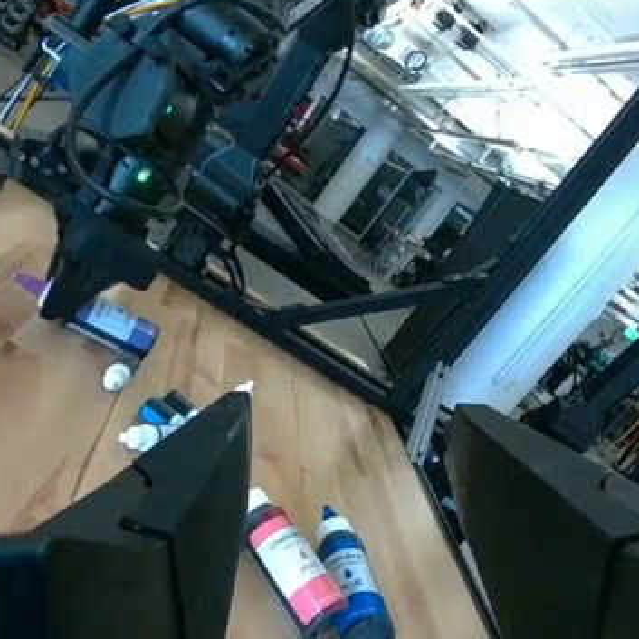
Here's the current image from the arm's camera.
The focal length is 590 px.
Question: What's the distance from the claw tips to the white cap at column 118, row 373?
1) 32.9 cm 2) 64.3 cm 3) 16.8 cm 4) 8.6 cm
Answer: 1) 32.9 cm

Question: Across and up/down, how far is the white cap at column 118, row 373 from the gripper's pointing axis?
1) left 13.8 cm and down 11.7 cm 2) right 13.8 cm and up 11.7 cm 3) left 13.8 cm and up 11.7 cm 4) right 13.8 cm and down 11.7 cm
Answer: 1) left 13.8 cm and down 11.7 cm

